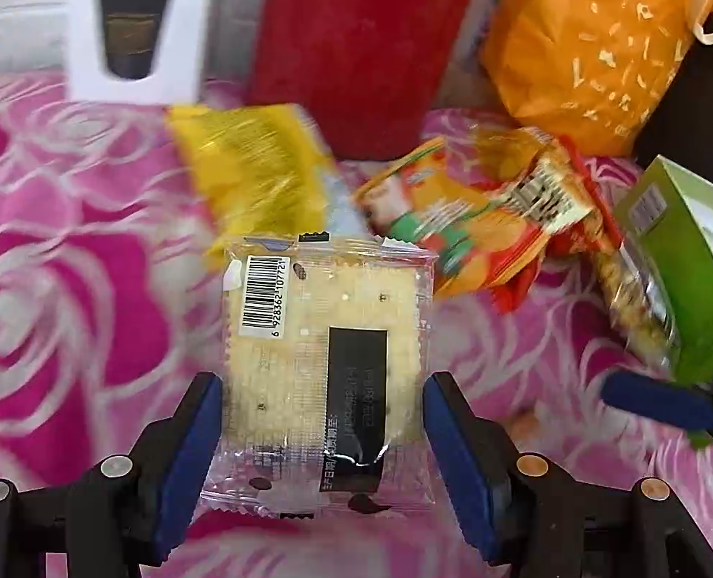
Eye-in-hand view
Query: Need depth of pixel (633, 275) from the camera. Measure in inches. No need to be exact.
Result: About 8 in from the camera.
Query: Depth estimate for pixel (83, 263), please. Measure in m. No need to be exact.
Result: 0.16 m or so.
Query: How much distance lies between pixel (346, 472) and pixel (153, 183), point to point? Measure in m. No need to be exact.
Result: Roughly 0.17 m in a straight line.
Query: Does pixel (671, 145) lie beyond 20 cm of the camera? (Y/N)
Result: Y.
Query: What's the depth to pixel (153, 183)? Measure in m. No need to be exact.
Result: Depth: 0.20 m.
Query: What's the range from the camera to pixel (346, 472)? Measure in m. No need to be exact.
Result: 0.11 m from the camera.
